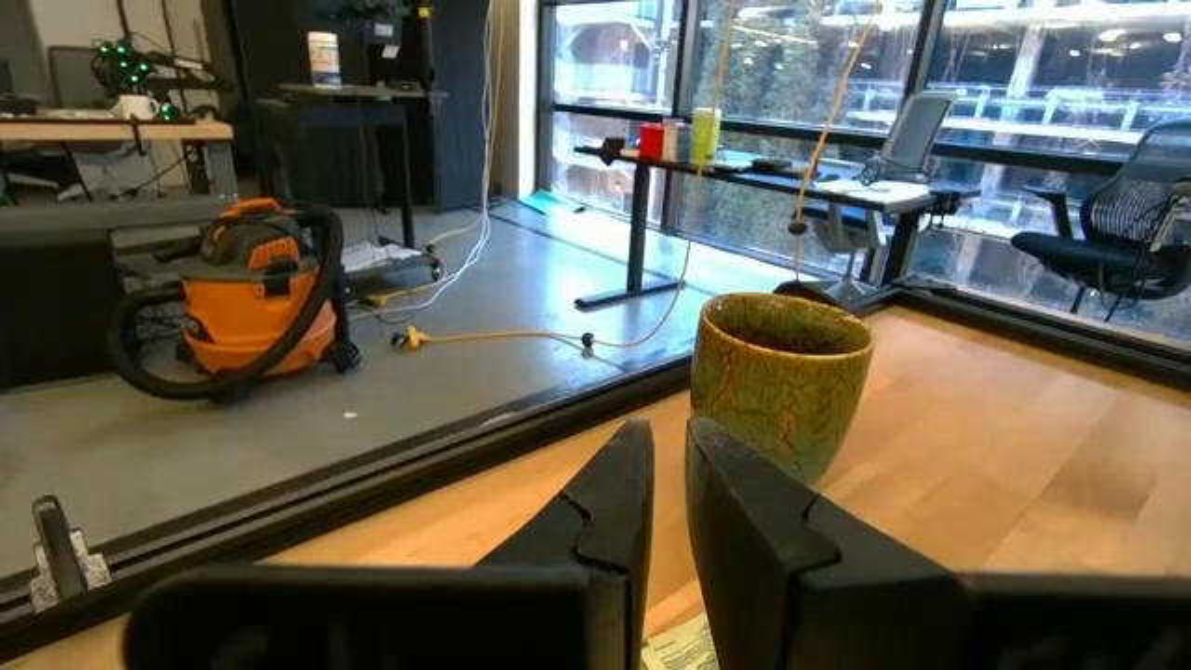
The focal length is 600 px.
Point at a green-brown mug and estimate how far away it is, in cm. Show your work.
Pixel: (788, 375)
Endpoints: (694, 359), (856, 405)
Size in pixels = sqrt((856 - 694)^2 + (405 - 359)^2) = 168 px
Physical size ≈ 9.4 cm
Depth = focal length * physical size / size in pixels = 600 * 9.4 / 168 = 33.6 cm
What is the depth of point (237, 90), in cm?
315.0
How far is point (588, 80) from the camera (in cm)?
485.0
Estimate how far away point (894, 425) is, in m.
0.483
